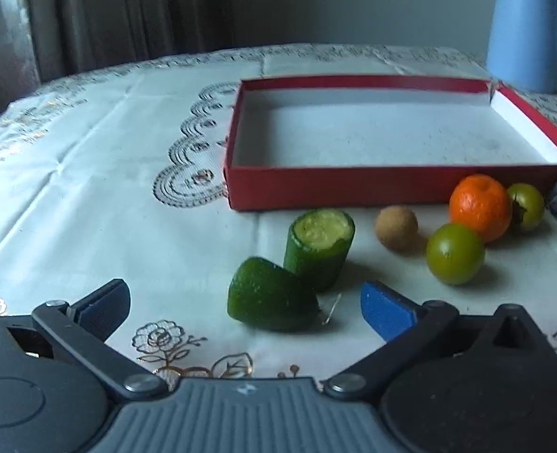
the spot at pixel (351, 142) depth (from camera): 303 mm
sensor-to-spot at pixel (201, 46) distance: 1151 mm
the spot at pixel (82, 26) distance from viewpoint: 630 mm
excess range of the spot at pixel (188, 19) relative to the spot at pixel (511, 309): 987 mm
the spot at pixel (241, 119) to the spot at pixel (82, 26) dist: 628 mm
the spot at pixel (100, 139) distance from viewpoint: 339 mm
